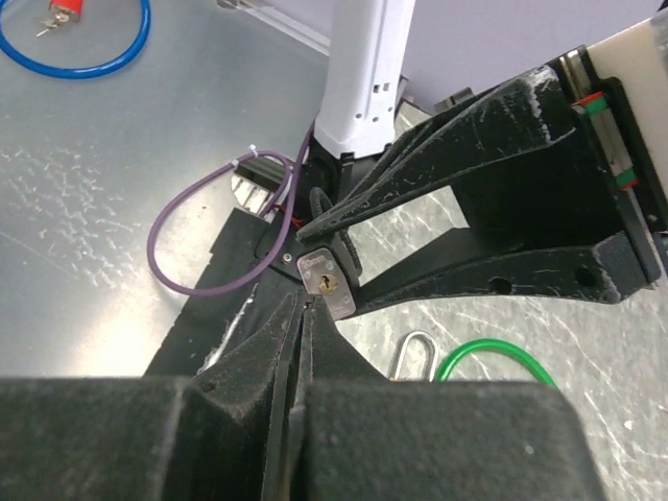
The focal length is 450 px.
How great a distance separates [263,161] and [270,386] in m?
0.510

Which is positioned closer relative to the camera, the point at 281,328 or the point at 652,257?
the point at 281,328

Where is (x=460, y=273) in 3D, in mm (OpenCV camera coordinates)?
(49, 9, 176)

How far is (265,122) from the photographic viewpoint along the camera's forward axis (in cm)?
59.7

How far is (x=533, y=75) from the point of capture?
128 mm

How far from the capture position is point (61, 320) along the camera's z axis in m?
0.426

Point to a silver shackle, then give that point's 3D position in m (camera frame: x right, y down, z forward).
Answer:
(415, 354), at (0.095, 0.121, 0.533)

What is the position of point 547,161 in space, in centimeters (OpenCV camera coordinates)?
(6.9, -2.9, 14.8)

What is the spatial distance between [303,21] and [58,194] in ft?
1.449

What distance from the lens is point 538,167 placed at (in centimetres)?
15.3

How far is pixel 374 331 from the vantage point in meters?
0.528

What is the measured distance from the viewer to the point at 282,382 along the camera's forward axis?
7.9 centimetres

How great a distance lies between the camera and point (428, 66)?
0.681m

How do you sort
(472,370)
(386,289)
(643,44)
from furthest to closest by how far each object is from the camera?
(472,370) > (386,289) > (643,44)

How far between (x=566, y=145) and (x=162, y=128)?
1.659 feet

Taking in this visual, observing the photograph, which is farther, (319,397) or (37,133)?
(37,133)

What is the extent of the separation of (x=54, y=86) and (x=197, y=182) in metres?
0.206

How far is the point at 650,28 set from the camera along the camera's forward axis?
0.384ft
